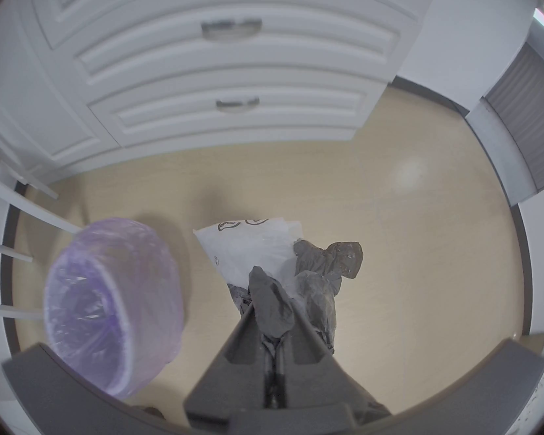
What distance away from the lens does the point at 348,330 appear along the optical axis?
0.37 metres

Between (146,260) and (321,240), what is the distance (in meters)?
0.40

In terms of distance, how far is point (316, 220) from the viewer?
0.46 metres

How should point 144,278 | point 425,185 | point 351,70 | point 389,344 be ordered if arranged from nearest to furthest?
point 144,278 → point 351,70 → point 389,344 → point 425,185

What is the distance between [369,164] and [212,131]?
1.766 feet

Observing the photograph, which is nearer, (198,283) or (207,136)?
(198,283)

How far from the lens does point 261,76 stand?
0.31 meters

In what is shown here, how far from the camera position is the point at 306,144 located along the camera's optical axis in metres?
0.54

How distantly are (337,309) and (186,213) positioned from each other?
47.7 cm

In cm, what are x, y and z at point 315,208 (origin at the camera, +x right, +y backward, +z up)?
(12.1, -47.2, 2.4)

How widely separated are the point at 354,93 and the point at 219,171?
443 millimetres

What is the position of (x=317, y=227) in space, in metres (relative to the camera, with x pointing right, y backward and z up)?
(0.123, -0.455, -0.026)

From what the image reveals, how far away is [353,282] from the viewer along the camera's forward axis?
413mm

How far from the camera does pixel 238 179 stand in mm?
485

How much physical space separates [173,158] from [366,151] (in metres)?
0.69

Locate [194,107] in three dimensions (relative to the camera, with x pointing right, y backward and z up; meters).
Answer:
(-0.196, -0.358, 0.275)

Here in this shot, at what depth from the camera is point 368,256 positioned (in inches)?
17.17

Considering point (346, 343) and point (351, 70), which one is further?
point (346, 343)

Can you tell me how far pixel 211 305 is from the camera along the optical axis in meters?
0.37

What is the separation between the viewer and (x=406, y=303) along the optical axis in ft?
1.30

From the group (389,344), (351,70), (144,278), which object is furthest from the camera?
(389,344)

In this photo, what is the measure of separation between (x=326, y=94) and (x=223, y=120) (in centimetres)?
28.7

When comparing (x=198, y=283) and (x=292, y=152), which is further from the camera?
(x=292, y=152)
